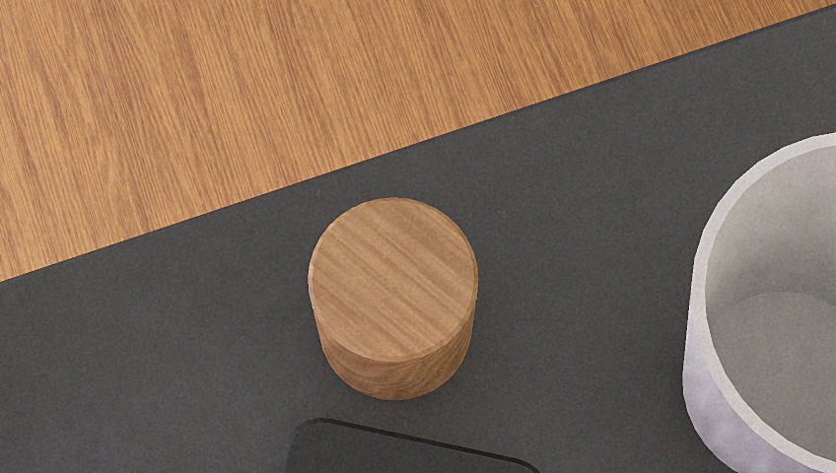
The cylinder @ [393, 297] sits 40cm from the camera.
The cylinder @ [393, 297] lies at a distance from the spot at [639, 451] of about 9cm.
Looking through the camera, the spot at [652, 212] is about 46cm away.
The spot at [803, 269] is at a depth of 44cm.
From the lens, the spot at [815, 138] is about 37cm away.
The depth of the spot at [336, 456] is 43cm.
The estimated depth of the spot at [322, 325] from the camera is 40cm.
